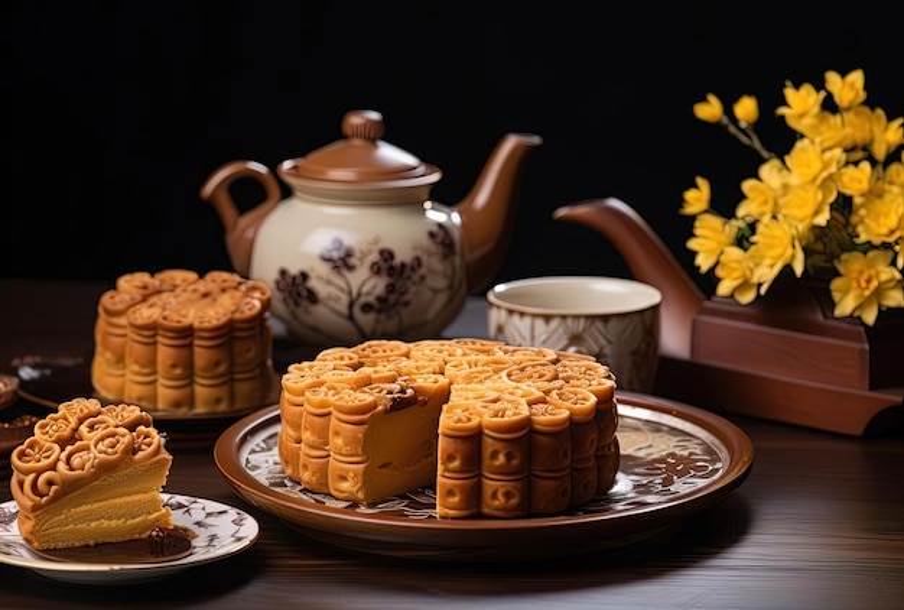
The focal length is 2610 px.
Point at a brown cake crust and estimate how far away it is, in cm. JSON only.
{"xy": [472, 425], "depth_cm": 118.2}
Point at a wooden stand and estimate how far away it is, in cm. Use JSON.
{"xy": [793, 363], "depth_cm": 139.9}
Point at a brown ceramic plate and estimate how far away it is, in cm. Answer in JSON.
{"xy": [409, 522], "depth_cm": 115.7}
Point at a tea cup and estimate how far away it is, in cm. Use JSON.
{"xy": [584, 321], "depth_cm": 138.4}
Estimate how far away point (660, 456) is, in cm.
128.9
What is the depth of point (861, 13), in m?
1.966
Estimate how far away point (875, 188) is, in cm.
136.6
